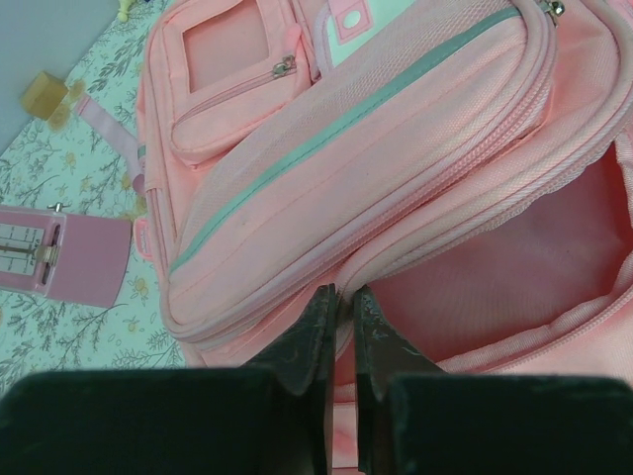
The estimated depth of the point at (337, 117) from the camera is 0.168 metres.
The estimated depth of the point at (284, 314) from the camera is 0.161 metres.
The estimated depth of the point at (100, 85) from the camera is 0.532 metres.
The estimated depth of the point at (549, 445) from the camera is 0.029 metres.
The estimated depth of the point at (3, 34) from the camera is 0.501 metres.
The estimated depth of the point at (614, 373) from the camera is 0.150 metres.
